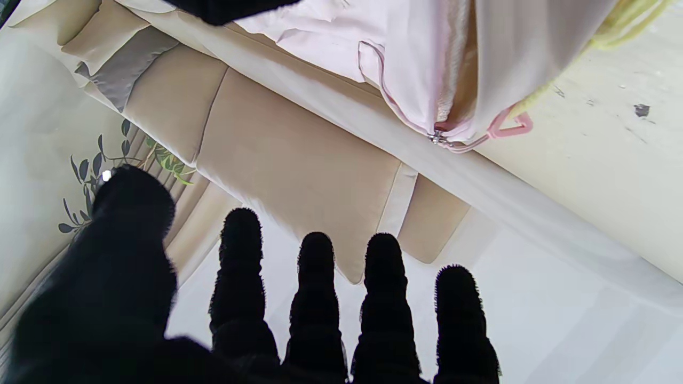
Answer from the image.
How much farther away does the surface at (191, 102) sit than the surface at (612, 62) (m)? Approximately 0.40m.
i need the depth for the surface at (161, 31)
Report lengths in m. About 0.65m from the camera.
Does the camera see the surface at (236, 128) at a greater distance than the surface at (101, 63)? no
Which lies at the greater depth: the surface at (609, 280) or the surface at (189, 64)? the surface at (189, 64)
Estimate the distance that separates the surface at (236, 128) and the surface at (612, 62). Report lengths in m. I'd say 0.52m.
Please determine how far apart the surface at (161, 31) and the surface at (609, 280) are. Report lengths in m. It's about 0.95m.
